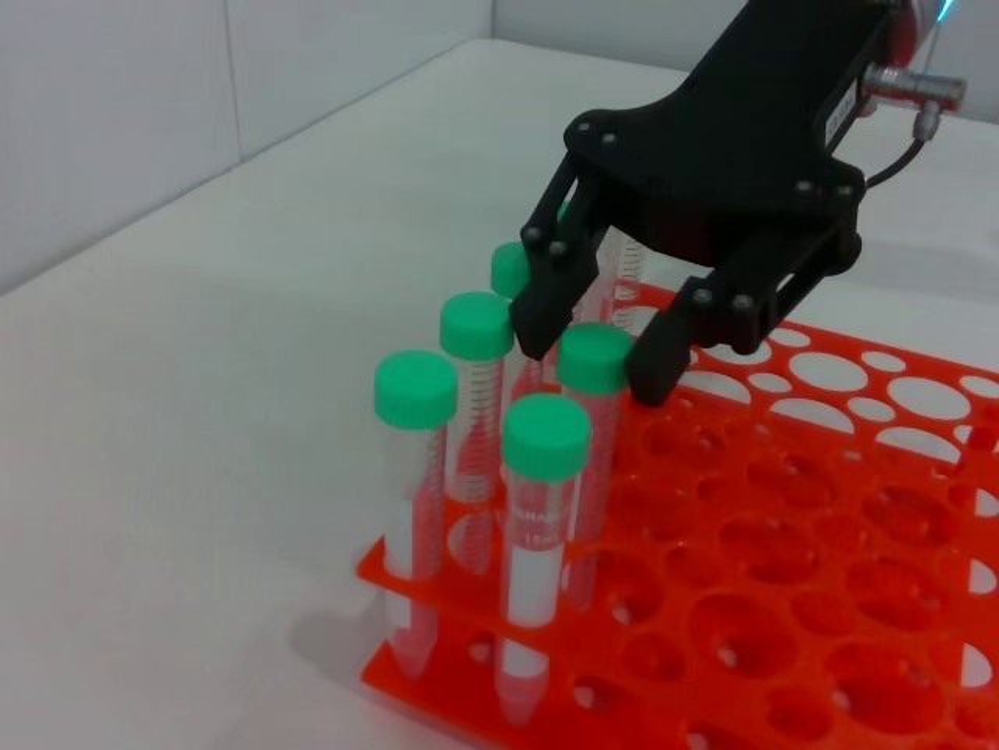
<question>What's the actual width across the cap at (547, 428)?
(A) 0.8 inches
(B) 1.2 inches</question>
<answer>(A) 0.8 inches</answer>
